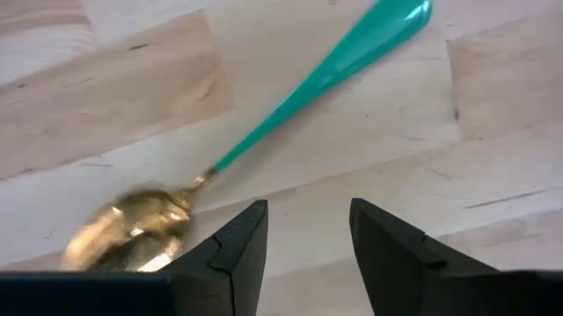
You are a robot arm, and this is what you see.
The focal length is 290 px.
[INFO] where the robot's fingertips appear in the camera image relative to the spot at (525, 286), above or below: Above.
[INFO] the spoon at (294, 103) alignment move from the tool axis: Left by 0.01 meters, up by 0.04 meters.
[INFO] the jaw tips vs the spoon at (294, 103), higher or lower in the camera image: Lower.
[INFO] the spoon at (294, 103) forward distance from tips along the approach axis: 0.03 meters.
